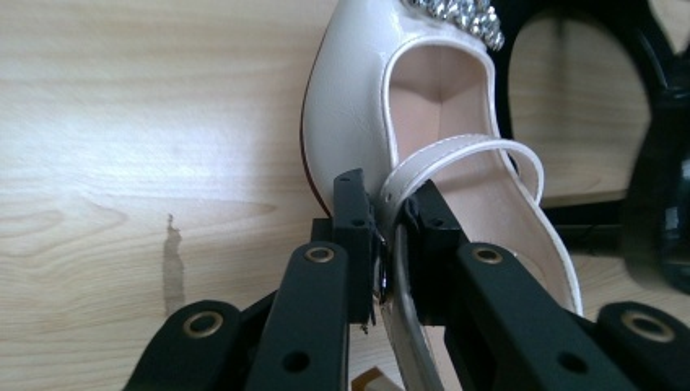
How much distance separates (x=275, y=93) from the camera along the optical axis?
0.200 meters

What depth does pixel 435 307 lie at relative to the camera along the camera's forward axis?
0.084 meters

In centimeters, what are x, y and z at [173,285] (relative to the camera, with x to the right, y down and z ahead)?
(-8.4, 4.4, 17.3)

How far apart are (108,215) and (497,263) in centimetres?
17.2

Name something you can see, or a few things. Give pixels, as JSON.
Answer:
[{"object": "shoe", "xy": [350, 105]}, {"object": "strap", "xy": [456, 153]}]

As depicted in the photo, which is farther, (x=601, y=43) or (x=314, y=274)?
(x=601, y=43)

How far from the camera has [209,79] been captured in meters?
0.188

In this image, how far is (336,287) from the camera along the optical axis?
2.55 inches

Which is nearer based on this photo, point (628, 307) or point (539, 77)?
point (628, 307)

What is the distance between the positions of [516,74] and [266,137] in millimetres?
199

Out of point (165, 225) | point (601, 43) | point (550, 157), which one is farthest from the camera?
point (601, 43)

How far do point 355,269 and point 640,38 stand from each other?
1.279ft

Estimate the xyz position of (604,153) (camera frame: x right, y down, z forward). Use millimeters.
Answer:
(222, -36, 300)

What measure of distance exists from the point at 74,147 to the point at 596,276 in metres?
0.362

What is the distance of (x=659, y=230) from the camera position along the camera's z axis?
0.461 feet

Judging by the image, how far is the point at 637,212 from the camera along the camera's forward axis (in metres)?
0.146

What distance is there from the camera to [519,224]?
0.162 m

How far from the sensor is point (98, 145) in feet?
0.549
